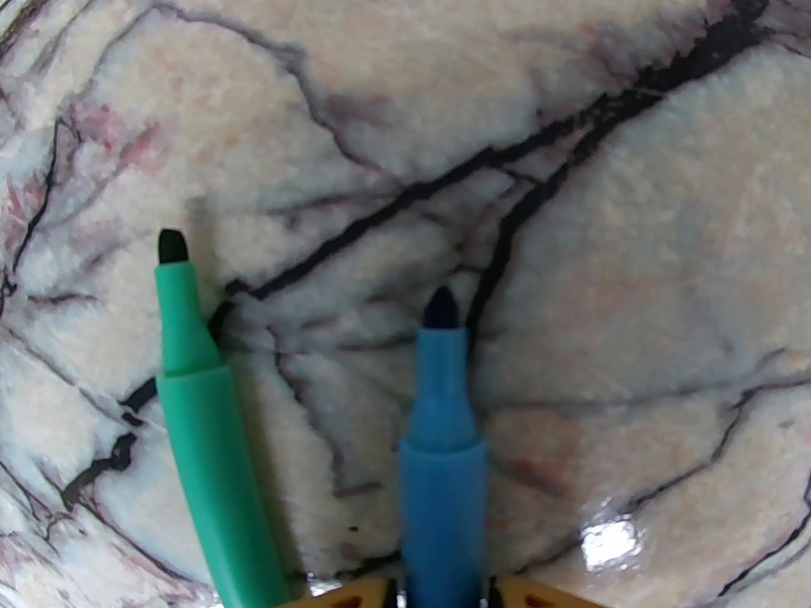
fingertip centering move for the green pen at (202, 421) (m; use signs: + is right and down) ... (-0.04, -0.03)
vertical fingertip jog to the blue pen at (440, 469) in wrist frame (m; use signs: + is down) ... -0.03
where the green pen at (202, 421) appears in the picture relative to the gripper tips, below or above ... above
